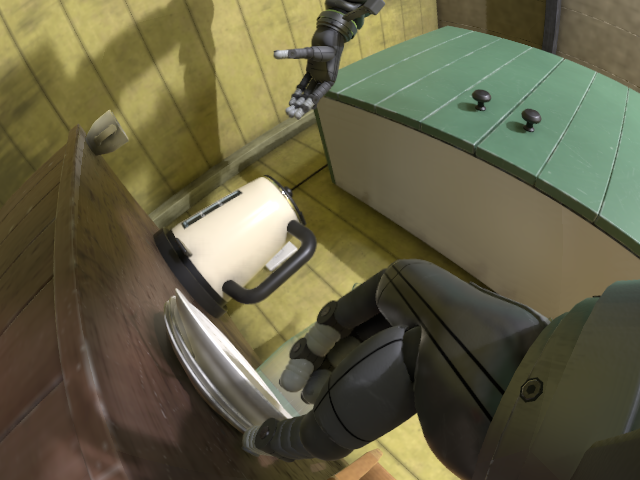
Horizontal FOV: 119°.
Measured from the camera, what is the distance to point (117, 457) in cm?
7.2

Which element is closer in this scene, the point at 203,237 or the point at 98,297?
the point at 98,297

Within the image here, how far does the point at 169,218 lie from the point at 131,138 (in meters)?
0.283

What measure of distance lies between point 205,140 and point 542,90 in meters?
0.918

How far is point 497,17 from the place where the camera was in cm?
96.3

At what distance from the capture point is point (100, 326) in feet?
0.416

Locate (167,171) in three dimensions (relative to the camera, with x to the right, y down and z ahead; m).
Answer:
(-0.472, -0.212, 0.862)

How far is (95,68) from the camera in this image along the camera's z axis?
554 mm

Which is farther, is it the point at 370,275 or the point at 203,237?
the point at 370,275

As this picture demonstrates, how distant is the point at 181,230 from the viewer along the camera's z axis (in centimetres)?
44.4

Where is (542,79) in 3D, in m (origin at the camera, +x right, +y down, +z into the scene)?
(0.487, -0.351, 0.488)

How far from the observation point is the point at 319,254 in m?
0.712

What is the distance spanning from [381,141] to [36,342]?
58.0cm

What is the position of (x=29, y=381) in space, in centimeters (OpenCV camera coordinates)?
(-16.8, 8.2, 10.8)

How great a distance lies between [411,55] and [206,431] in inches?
31.37

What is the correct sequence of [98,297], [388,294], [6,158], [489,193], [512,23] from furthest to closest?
[512,23] → [6,158] → [489,193] → [98,297] → [388,294]

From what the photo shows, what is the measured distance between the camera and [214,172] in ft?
3.071

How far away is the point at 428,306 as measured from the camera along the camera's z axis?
3.02 inches

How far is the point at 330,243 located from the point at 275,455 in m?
0.636

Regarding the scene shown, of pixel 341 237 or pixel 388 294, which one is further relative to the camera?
pixel 341 237

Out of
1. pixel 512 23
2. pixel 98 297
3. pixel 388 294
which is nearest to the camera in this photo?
pixel 388 294

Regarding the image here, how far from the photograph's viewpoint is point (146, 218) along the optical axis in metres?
0.502

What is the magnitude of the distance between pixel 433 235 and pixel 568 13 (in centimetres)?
114.7
